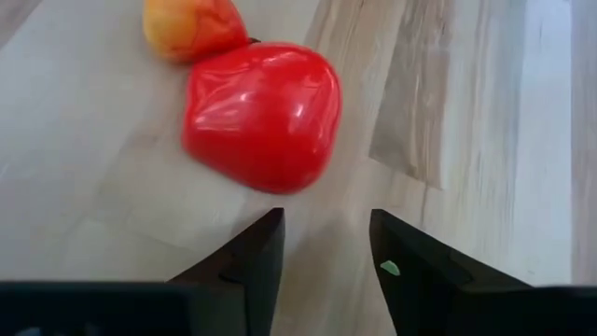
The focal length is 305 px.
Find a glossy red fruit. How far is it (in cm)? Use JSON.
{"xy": [261, 118], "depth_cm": 9.3}
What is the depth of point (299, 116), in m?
0.10
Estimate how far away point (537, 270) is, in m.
0.15
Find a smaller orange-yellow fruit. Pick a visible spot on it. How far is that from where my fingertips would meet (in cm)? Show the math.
Where the fingertips would meet: pixel (328, 221), depth ≈ 10.9 cm
Smaller orange-yellow fruit: pixel (191, 26), depth ≈ 9.5 cm
Ahead = object depth − fingertip depth = 9.5 − 10.9 = -1.4 cm
Right of the fingertips ≈ -4.4 cm
Down from the fingertips ≈ -6.3 cm
Straight-line distance = √(ahead² + right² + down²) = √((-1.4)² + (-4.4)² + (-6.3)²) = 7.8 cm
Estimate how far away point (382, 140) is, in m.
0.14
